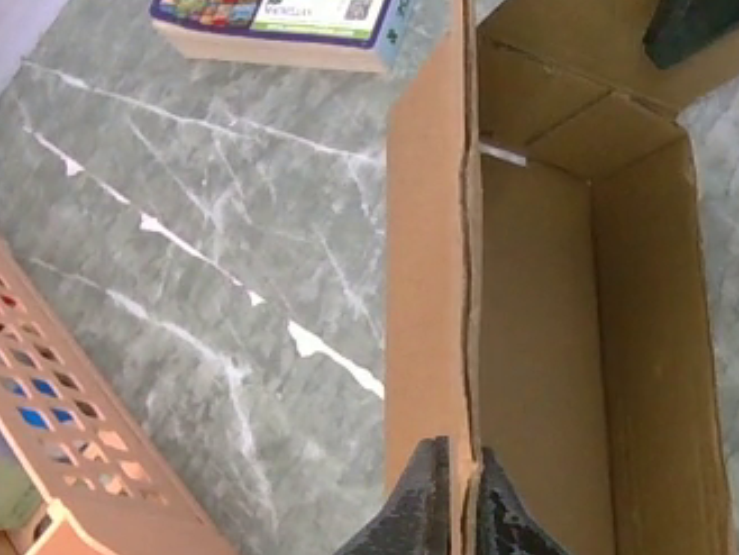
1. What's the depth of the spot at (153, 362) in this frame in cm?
~42.7 centimetres
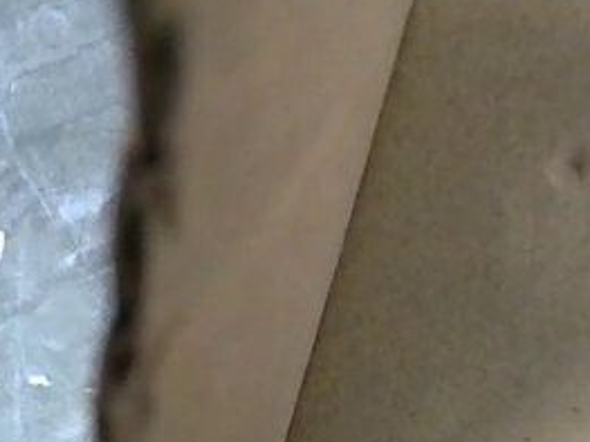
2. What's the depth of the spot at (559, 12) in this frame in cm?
~16.9 centimetres
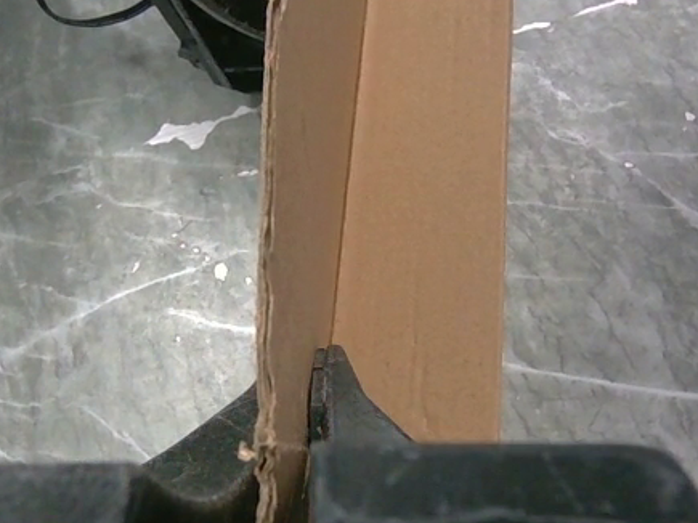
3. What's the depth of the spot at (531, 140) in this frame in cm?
~29.6 centimetres
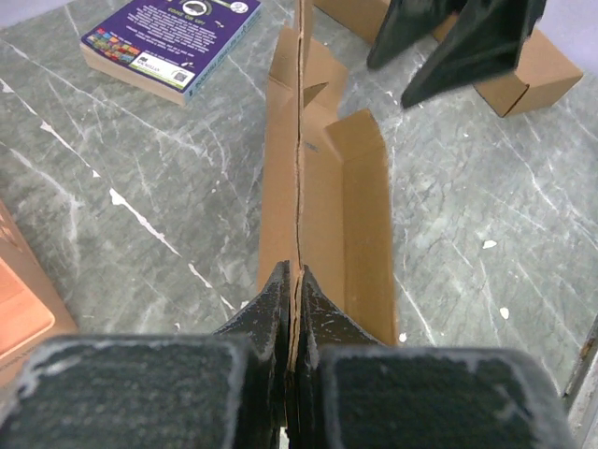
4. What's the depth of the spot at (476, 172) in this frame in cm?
~41.9 centimetres
